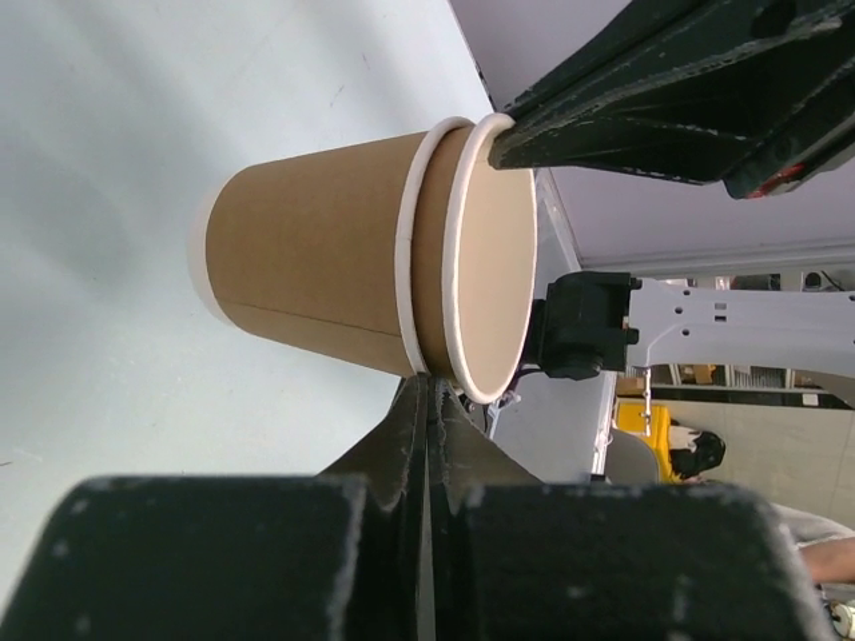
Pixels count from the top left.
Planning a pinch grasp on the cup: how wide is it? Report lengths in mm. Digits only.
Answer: 68
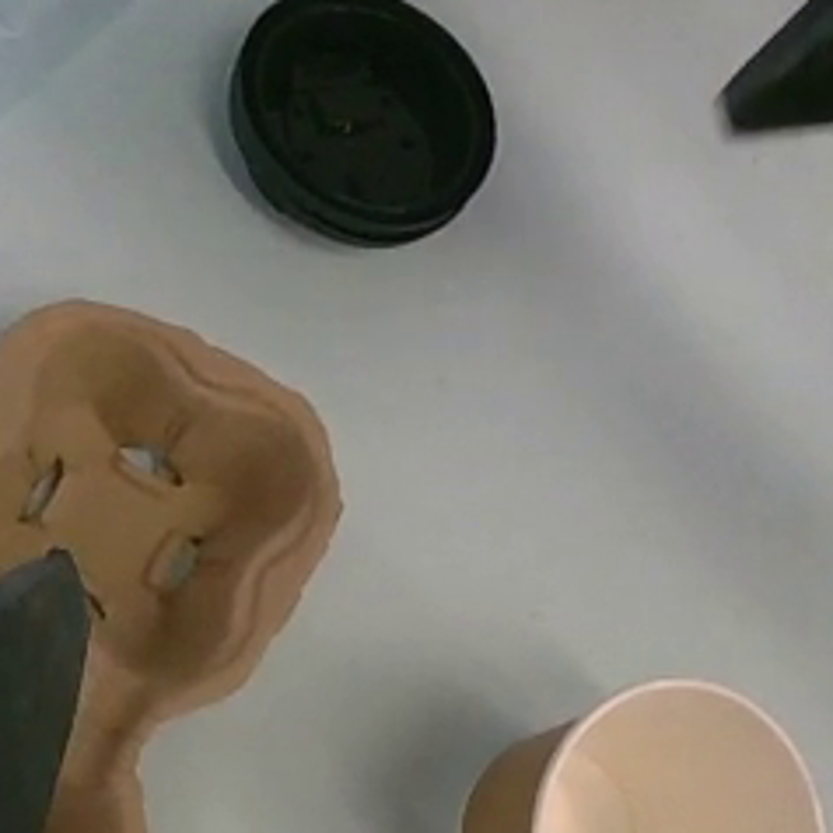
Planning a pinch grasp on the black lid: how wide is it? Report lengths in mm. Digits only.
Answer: 90
